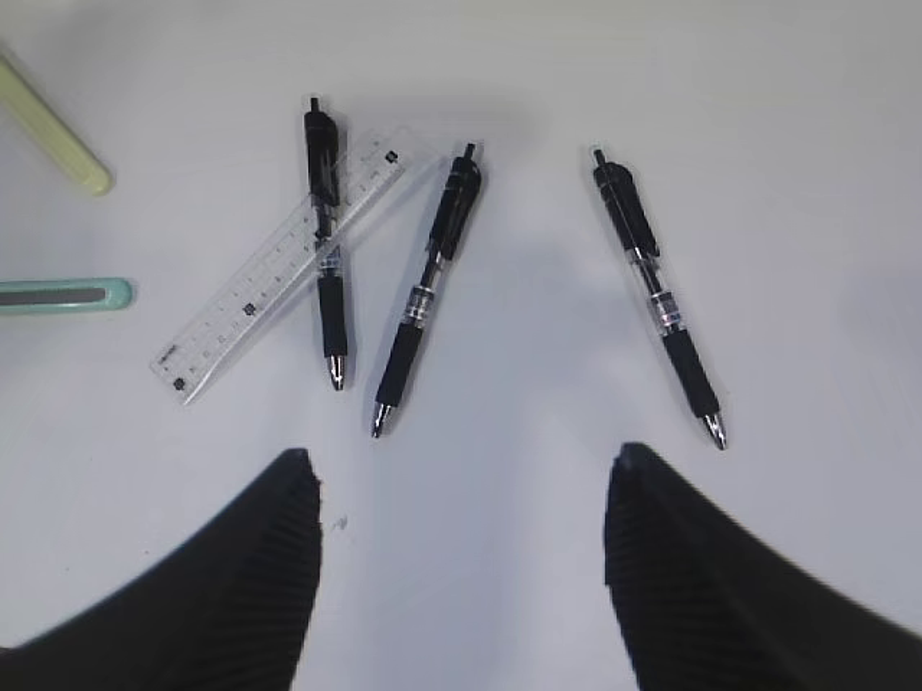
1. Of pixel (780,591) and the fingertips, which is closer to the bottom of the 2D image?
Pixel (780,591) is nearer the bottom of the 2D image than the fingertips.
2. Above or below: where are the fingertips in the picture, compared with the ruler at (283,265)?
The fingertips appear below the ruler at (283,265) in the picture.
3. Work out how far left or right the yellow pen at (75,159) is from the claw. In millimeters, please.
Laterally, the yellow pen at (75,159) lies away from the gripper tips by 189 mm to the left.
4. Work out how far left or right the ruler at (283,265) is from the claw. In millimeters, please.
Laterally, the ruler at (283,265) lies away from the gripper tips by 80 mm to the left.
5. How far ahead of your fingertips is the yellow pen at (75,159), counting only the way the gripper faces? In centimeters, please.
The axial distance from the jaws to the yellow pen at (75,159) is 27.0 cm.
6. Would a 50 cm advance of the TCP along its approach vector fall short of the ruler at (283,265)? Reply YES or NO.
NO.
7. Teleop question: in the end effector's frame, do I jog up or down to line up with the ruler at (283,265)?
To aim directly at the ruler at (283,265), the end effector must shift, in its own frame, down.
